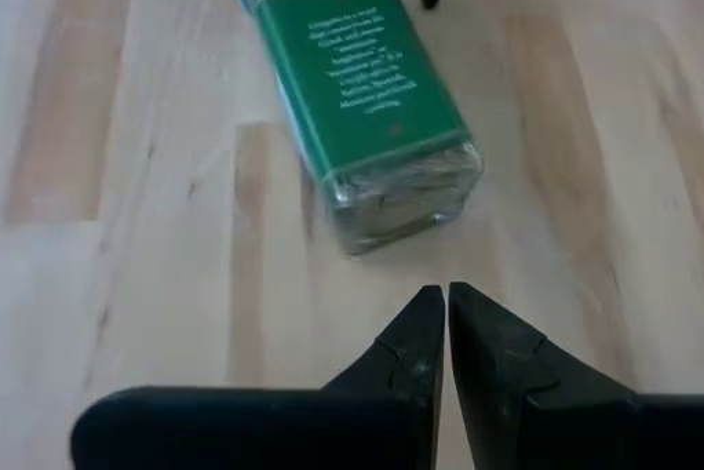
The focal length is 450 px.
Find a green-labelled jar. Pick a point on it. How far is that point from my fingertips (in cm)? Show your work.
Where the fingertips would meet: at (439, 303), depth ≈ 11.0 cm
Green-labelled jar: at (390, 155), depth ≈ 11.4 cm
Forward = object depth - fingertip depth = 11.4 - 11.0 = 0.4 cm
Right of the fingertips ≈ -1.2 cm
Down from the fingertips ≈ -3.7 cm
Straight-line distance = √(forward² + right² + down²) = √(0.4² + (-1.2)² + (-3.7)²) = 3.9 cm
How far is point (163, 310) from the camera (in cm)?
13.6
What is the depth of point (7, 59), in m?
0.16
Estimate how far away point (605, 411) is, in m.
0.04
